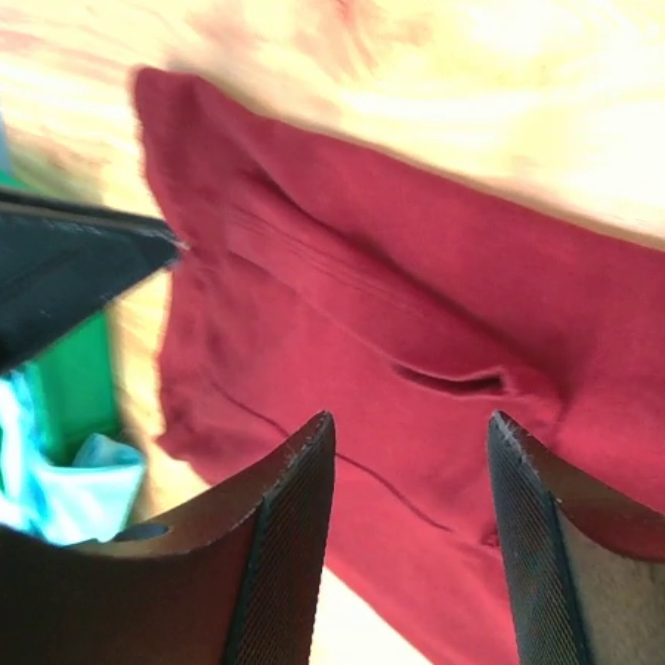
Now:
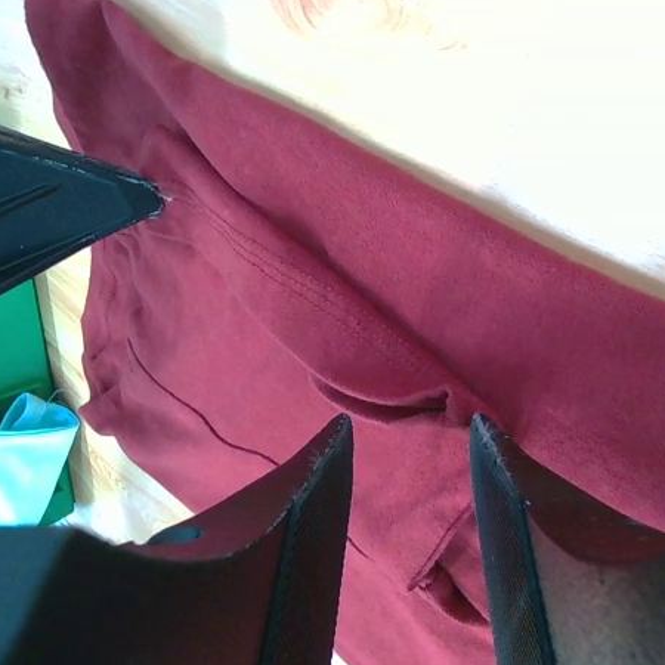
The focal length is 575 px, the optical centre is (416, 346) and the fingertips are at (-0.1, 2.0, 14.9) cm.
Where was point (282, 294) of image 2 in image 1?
[356, 296]
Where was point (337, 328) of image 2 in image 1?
[406, 319]
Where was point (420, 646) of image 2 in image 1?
[489, 616]
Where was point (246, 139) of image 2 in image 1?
[319, 173]
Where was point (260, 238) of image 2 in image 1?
[335, 253]
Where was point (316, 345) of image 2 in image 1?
[388, 334]
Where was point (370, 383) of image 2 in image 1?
[438, 363]
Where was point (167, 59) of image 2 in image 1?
[250, 118]
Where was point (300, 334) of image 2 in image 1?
[373, 327]
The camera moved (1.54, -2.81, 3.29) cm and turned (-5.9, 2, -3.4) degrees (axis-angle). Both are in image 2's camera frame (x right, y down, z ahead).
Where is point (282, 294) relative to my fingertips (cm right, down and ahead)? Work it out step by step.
In image 1: (356, 296)
Lens distortion: small
Without the rotation = (356, 296) rotated by (5.9, -2, 3.4) degrees = (339, 231)
Shift in y = 231 - 294 = -63 px
Pixels from centre = 231 - 346 = -115 px
Depth = (focal length * move down - pixels from centre * move ahead) / shift = (575 * (-2.81) - (-115) * 3.29) / (-63) = (-1615.75 - (-378.35)) / (-63) = -1237.4 / (-63) = 19.6 cm
Right of the camera = (x - centre x) * depth / focal length = (282 - 416) * 19.6 / 575 = -4.6 cm
Down from the camera = (y - centre y) * depth / focal length = (294 - 346) * 19.6 / 575 = -1.8 cm
From the fingertips = (right, down, depth) - fingertips = (-4.6, -1.8, 19.6) - (-0.1, 2.0, 14.9) = (-4.5, -3.8, 4.7) cm
Between the fingers? no
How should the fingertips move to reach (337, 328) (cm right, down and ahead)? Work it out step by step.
In image 1: (406, 319)
Lens distortion: small
Without the rotation = (406, 319) rotated by (5.9, -2, 3.4) degrees = (389, 258)
Shift in y = 258 - 328 = -70 px
Pixels from centre = 258 - 346 = -88 px
Depth = (focal length * move down - pixels from centre * move ahead) / shift = (575 * (-2.81) - (-88) * 3.29) / (-70) = (-1615.75 - (-289.52)) / (-70) = -1326.23 / (-70) = 18.9 cm
Right of the camera = (x - centre x) * depth / focal length = (337 - 416) * 18.9 / 575 = -2.6 cm
Down from the camera = (y - centre y) * depth / focal length = (328 - 346) * 18.9 / 575 = -0.6 cm
From the fingertips = (right, down, depth) - fingertips = (-2.6, -0.6, 18.9) - (-0.1, 2.0, 14.9) = (-2.5, -2.6, 4.0) cm
Between the fingers? no
